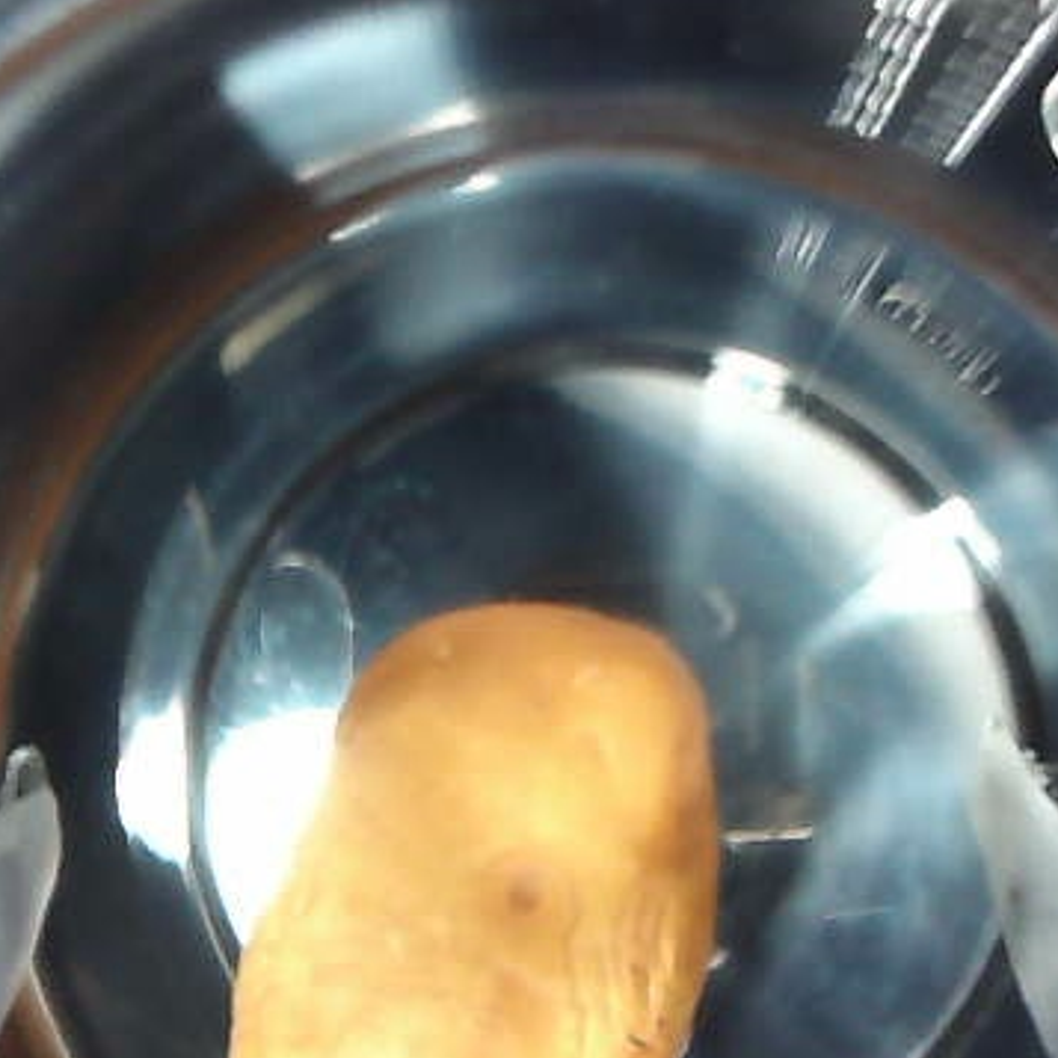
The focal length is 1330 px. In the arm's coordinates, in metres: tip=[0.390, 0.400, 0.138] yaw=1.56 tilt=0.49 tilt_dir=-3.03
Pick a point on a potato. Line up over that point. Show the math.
Potato: at (490, 926)
Going straight down, the gripper lands at: (532, 782)
Error right in the picture ~ -0.005 m
Error up in the picture ~ -0.015 m
Picture right, in the arm's axes = (cos(yaw), sin(yaw)) = (cos(1.56), sin(1.56)) = (0.011, 1.000)
Picture up, in the arm's axes = (-sin(yaw), cos(yaw)) = (-1.000, 0.011)
Move = error right * picture right + error up * picture up = -0.005 * (0.011, 1.000) + (-0.015) * (-1.000, 0.011) = (0.015, -0.005) m
New position = tip + move = (0.390, 0.400) + (0.015, -0.005) = (0.405, 0.395) m
Length of the move = sqrt(0.015**2 + (-0.005)**2) = 0.016 m
Lined up already (within 0.02 m)? 0.016 < 0.02, so yes
